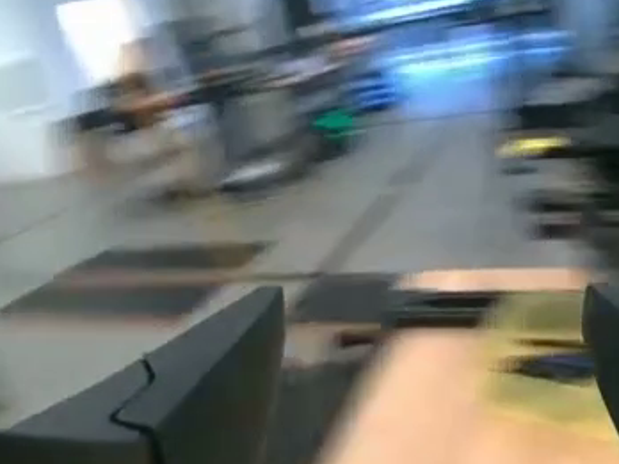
depth from camera for the spot at column 221, row 152
Give it in feet. Answer in a sentence.
The range from the camera to the spot at column 221, row 152 is 16.1 ft.

Let me know the depth of the spot at column 56, row 139. Give it in feet. Answer in a sentence.
From the viewpoint of this photo, the spot at column 56, row 139 is 17.7 ft away.

Tell me the distance from the camera to the spot at column 370, row 72. Give it in feet. Answer in a sentence.
The picture puts the spot at column 370, row 72 at a depth of 16.7 ft.

From this vantage point, how far off is the spot at column 383, row 107? Give it in feet. Answer in a sentence.
From the viewpoint of this photo, the spot at column 383, row 107 is 17.3 ft away.

Determine whether the spot at column 136, row 278 is positioned farther from the camera than the spot at column 84, row 232.
no

What's the distance to the spot at column 235, row 166 from the camera position? Give it in feet. Answer in a sentence.
Looking through the camera, the spot at column 235, row 166 is about 16.4 ft away.

